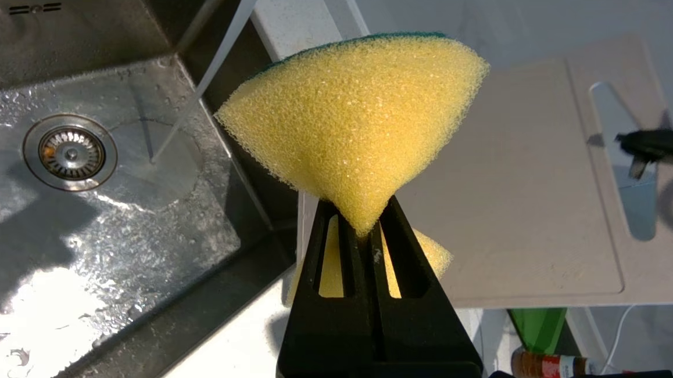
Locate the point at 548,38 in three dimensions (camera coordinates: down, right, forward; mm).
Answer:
(-207, 292, 529)

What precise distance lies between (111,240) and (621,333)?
123.3 centimetres

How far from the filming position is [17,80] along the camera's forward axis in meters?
0.50

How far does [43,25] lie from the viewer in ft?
1.40

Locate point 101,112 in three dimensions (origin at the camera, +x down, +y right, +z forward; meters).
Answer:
(-0.119, -0.365, 0.578)

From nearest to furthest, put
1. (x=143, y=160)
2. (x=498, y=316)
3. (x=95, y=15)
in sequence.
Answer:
(x=95, y=15)
(x=143, y=160)
(x=498, y=316)

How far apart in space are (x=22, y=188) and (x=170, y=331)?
286 mm

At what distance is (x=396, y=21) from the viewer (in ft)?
2.10

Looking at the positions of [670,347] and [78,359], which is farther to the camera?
[670,347]

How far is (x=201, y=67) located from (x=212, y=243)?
1.019ft

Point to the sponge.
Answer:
(353,129)

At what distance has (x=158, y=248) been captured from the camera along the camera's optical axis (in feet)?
1.94

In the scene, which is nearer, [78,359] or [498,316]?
[78,359]

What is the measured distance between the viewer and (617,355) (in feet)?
3.43

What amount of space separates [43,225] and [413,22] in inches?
24.70

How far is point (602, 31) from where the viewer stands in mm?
492

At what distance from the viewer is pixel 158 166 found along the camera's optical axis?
0.62 m

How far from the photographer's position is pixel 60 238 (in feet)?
1.67
